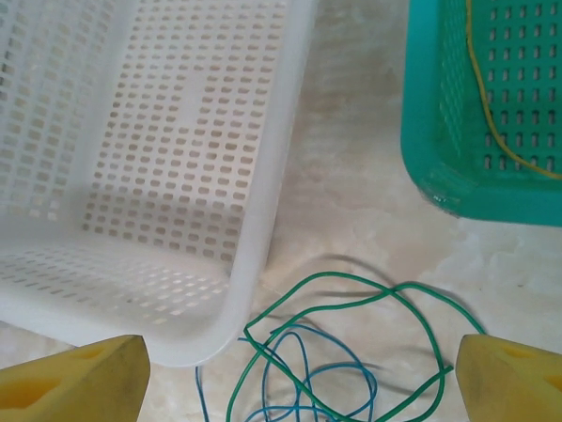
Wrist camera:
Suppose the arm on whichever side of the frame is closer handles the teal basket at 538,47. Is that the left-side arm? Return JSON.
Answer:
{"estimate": "no"}
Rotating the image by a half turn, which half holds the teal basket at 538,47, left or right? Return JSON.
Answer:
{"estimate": "left"}
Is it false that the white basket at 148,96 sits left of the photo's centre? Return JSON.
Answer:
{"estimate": "no"}
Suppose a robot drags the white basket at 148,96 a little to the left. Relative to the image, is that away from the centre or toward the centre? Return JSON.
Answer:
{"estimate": "away from the centre"}
